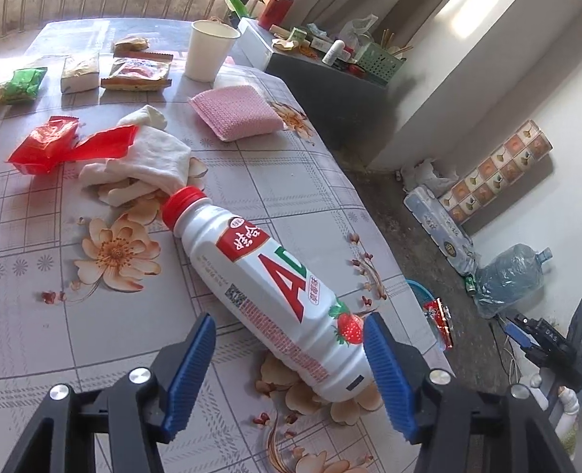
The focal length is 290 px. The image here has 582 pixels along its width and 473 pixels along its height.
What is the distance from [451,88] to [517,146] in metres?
0.428

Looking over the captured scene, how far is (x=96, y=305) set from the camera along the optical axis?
0.173 metres

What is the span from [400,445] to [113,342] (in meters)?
0.264

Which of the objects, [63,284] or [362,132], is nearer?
[63,284]

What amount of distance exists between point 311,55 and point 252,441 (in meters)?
1.048

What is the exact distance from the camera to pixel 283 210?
0.308m

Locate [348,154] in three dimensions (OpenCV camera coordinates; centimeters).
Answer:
(28.5, -40.3, 138.3)

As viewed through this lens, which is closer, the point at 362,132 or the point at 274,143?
the point at 274,143

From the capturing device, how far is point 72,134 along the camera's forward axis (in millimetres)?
204

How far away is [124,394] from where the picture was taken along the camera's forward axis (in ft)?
0.202

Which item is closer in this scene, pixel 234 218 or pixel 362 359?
pixel 362 359

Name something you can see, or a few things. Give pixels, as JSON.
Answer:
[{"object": "table", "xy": [24, 309]}]

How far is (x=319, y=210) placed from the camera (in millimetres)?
331

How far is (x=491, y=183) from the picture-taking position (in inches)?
46.25

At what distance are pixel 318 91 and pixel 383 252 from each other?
814 millimetres

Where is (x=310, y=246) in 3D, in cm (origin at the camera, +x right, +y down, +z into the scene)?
(1.9, 1.0, 29.6)

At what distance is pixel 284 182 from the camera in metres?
0.333

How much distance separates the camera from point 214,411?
0.569 feet
